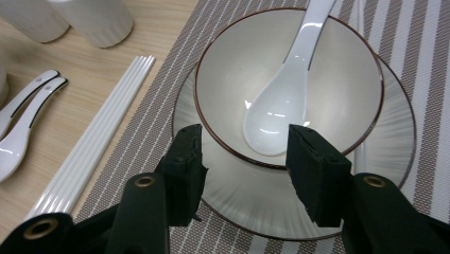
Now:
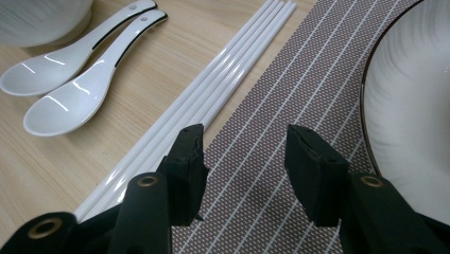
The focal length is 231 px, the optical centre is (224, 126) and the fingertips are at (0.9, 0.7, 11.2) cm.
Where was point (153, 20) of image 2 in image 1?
[56, 86]
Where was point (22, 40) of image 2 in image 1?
out of view
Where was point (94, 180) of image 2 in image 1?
[24, 212]
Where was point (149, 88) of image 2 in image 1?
[59, 137]
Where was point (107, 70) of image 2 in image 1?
[24, 131]
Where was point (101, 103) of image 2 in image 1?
[22, 157]
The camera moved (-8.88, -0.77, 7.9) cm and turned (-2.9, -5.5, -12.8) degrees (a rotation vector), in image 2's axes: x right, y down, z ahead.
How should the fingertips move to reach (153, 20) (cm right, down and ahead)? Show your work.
In image 1: (56, 86)
Lens distortion: small
Corrected for the turn = (56, 86) rotated by (2.9, 5.5, 12.8) degrees = (99, 44)
Disparity in x = 99 - 153 = -54 px
Pixels from centre = 99 - 224 = -125 px
Depth = (focal length × move right - pixels from centre × move ahead) / disparity = (231 × (-8.88) - (-125) × 7.9) / (-54) = (-2051.28 - (-987.5)) / (-54) = -1063.78 / (-54) = 19.7 cm
Right of the camera = (x - centre x) × depth / focal length = (153 - 224) × 19.7 / 231 = -6.1 cm
Down from the camera = (y - centre y) × depth / focal length = (20 - 126) × 19.7 / 231 = -9.0 cm
Offset = (right, down, depth) - fingertips = (-6.1, -9.0, 19.7) - (0.9, 0.7, 11.2) = (-7.0, -9.7, 8.5) cm
Would the fingertips close on that exact spot? no
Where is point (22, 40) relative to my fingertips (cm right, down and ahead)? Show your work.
In image 1: out of view, so can't triangulate
Depth ≈ 16.9 cm
Right of the camera = (x - centre x) × depth / focal length = (22 - 224) × 16.9 / 231 = -14.8 cm
Down from the camera = (y - centre y) × depth / focal length = (40 - 126) × 16.9 / 231 = -6.3 cm
Offset = (right, down, depth) - fingertips = (-14.8, -6.3, 16.9) - (0.9, 0.7, 11.2) = (-15.7, -7.0, 5.7) cm
Would the fingertips close on that exact spot? no
